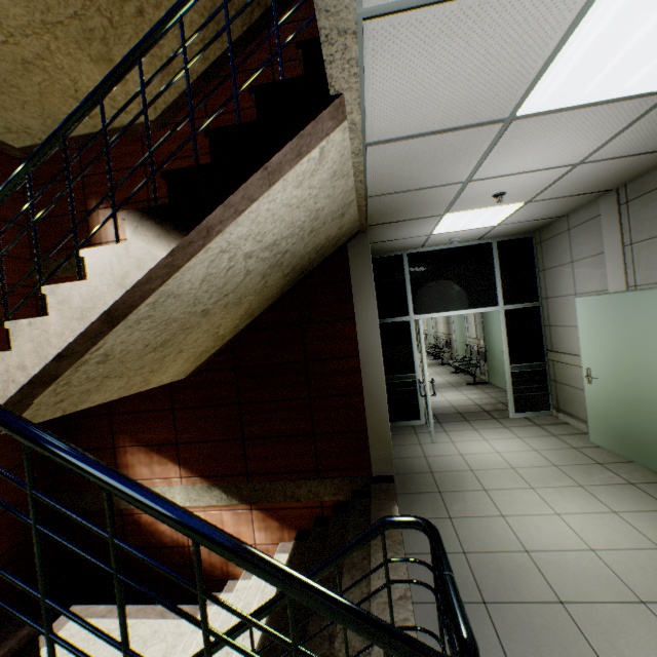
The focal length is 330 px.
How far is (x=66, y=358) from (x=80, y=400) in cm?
92

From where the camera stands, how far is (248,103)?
4.48 m

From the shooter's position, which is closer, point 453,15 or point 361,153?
point 453,15

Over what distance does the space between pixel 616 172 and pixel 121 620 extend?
199 inches

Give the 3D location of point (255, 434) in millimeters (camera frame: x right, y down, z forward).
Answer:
(-1023, 1481, 4578)

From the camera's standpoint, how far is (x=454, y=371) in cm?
1139

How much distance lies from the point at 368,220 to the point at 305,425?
282cm

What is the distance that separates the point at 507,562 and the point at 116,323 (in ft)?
11.2

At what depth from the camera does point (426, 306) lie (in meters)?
6.17

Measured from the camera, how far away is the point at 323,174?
88.2 inches

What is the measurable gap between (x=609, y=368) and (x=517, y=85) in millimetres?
3816

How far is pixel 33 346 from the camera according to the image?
6.28 ft

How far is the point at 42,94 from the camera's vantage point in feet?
12.5

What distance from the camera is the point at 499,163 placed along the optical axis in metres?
2.88

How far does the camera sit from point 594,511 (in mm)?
3137

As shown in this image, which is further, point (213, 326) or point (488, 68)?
point (213, 326)

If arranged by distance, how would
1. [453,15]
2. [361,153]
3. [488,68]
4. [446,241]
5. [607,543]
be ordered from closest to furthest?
[453,15], [488,68], [361,153], [607,543], [446,241]

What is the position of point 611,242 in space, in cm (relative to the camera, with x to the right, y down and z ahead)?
(351, -106, 407)

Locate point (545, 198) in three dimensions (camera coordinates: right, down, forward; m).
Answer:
(2.64, -1.58, 4.00)

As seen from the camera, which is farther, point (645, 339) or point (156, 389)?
point (156, 389)

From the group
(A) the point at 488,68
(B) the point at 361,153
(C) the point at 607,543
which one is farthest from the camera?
(C) the point at 607,543

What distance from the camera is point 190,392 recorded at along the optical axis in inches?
185

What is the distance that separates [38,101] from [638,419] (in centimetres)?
794
